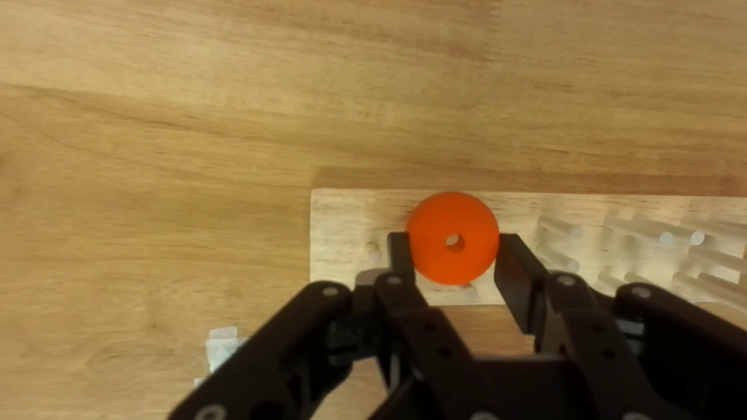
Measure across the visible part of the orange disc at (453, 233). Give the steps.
Real size ≈ 3.6 cm
Edge pixels: (444, 192), (464, 284)
Size in pixels = √((464 - 444)² + (284 - 192)²) = 94 px
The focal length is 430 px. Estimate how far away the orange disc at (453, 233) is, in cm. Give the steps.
Distance from the camera = focal length × real size / size in pixels = 430 × 3.6 / 94 = 16.5 cm
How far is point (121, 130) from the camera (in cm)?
18.0
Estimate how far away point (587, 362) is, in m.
0.085
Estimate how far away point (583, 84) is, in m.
0.202
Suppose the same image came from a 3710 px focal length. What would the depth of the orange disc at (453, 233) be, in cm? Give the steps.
Distance from the camera = focal length × real size / size in pixels = 3710 × 3.6 / 94 = 142.1 cm
